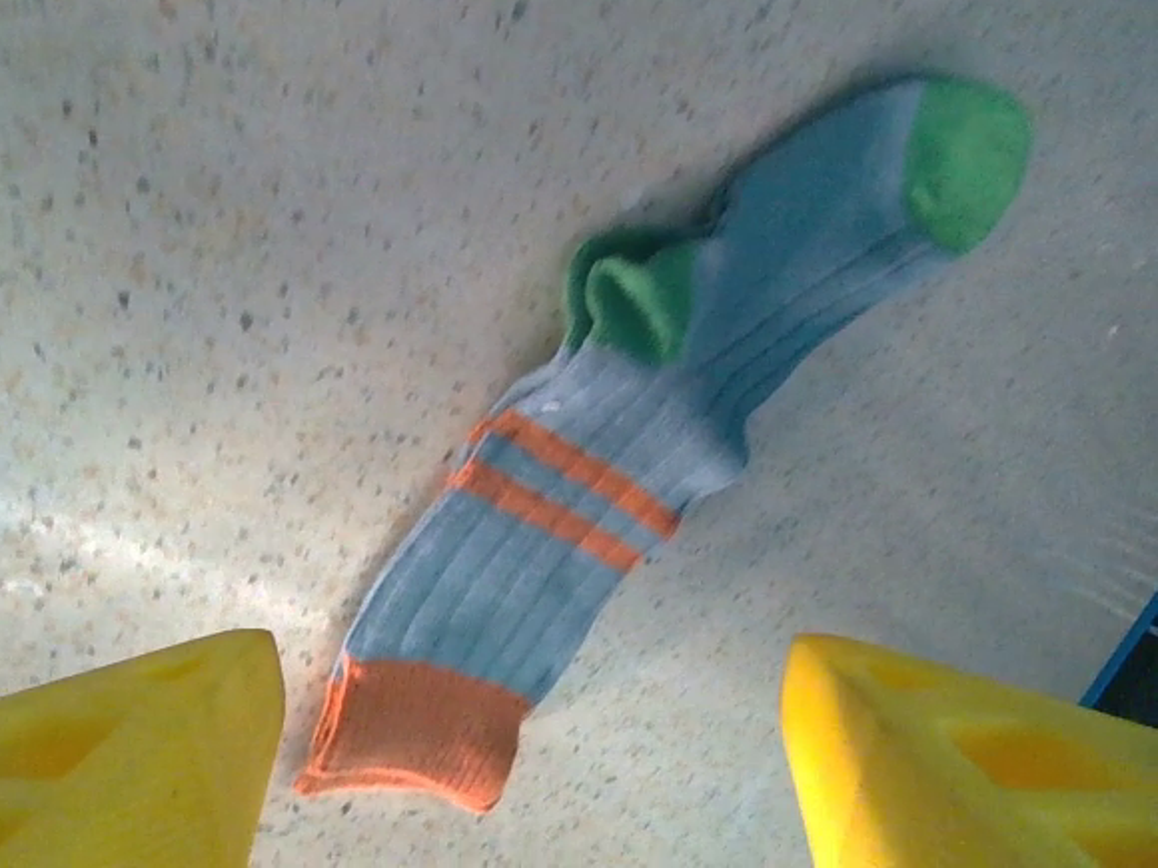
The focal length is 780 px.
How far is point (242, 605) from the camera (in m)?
0.22
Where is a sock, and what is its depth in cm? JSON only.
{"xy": [583, 467], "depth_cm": 24.9}
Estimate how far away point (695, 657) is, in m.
0.34
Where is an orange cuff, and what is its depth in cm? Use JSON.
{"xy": [420, 727], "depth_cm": 24.9}
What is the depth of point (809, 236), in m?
0.26
